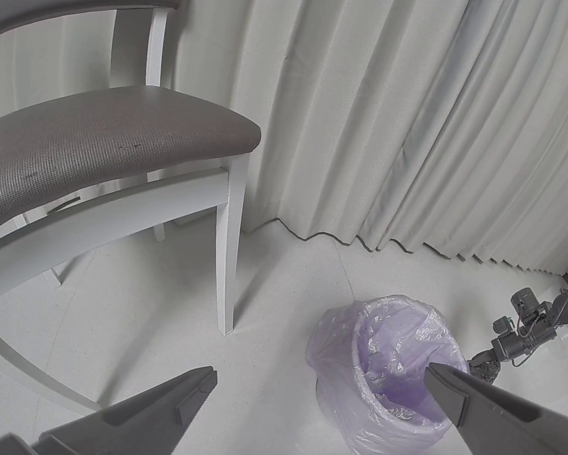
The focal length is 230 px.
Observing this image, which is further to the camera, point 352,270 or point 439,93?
point 352,270

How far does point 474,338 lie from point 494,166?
2.308ft

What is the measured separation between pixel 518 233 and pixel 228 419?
163.6cm

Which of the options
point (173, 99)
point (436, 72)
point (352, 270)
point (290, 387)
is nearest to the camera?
point (173, 99)

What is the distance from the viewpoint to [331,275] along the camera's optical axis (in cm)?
70.6

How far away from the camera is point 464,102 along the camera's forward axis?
49.9 centimetres

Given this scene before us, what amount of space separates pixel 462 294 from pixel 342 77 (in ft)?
3.157

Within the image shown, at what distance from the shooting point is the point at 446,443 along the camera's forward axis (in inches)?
11.95

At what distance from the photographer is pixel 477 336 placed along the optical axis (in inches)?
23.46

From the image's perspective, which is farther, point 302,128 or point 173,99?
point 302,128

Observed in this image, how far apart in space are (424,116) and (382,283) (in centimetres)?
56.9

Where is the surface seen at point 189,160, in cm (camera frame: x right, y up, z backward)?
(-8.2, 5.8, -18.9)

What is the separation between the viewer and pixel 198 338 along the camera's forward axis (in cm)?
46.1

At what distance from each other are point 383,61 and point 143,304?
2.835 feet

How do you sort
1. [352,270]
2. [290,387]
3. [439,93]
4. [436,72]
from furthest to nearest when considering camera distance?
[352,270] > [439,93] > [436,72] > [290,387]

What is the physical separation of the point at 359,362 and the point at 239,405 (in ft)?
0.926

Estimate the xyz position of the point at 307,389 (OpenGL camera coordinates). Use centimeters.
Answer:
(4.4, -34.9, -41.1)

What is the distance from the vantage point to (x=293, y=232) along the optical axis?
0.840 m

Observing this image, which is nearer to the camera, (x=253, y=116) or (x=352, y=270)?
(x=253, y=116)

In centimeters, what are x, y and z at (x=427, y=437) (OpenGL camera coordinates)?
(17.8, -26.6, -17.2)

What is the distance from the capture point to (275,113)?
54.9 centimetres

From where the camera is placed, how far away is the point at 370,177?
680 mm

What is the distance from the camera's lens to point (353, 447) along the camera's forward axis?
21.9 centimetres
